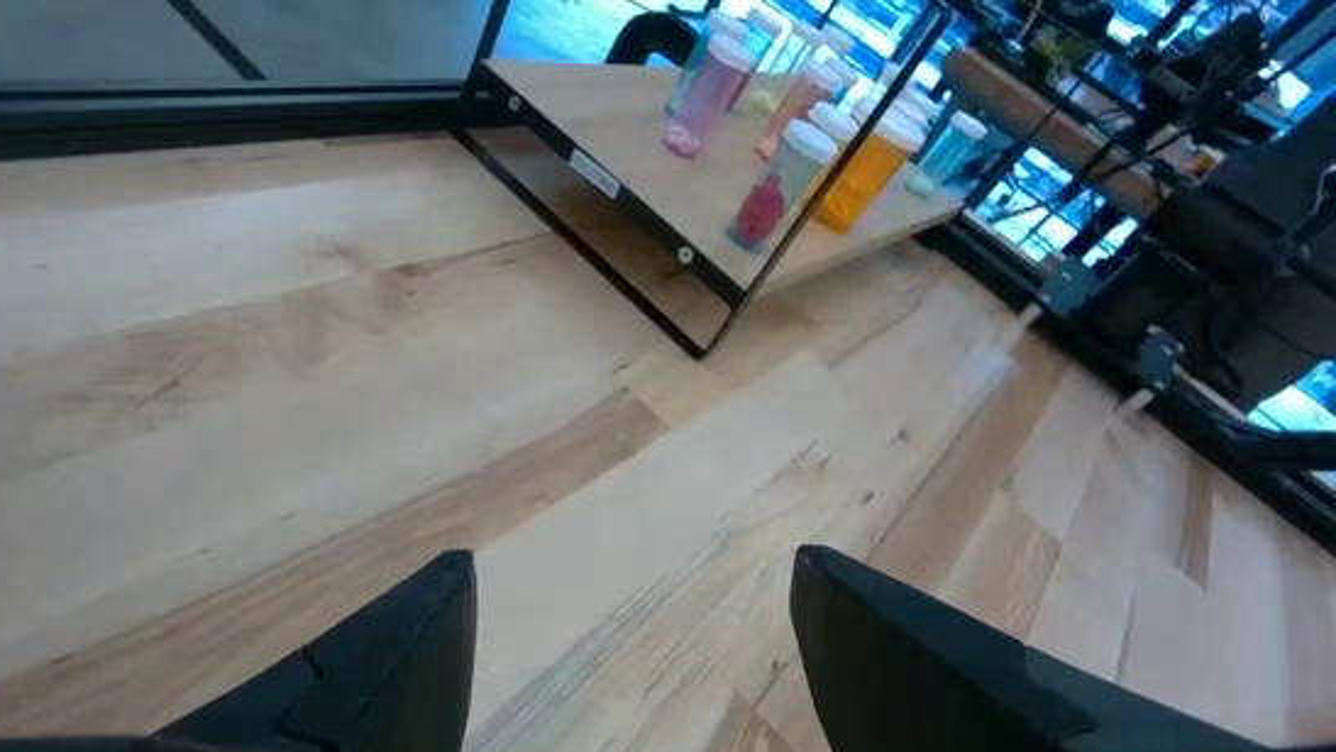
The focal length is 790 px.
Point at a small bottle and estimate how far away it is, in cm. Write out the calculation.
Pixel: (807, 150)
Edges: (748, 248), (817, 127)
Apparent size = sqrt((817 - 748)^2 + (248 - 127)^2) = 139 px
True size: about 6.4 cm
Distance = focal length * true size / apparent size = 790 * 6.4 / 139 = 36.4 cm
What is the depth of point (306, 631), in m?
0.221
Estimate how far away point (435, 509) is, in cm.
26.9
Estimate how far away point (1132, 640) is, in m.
0.397
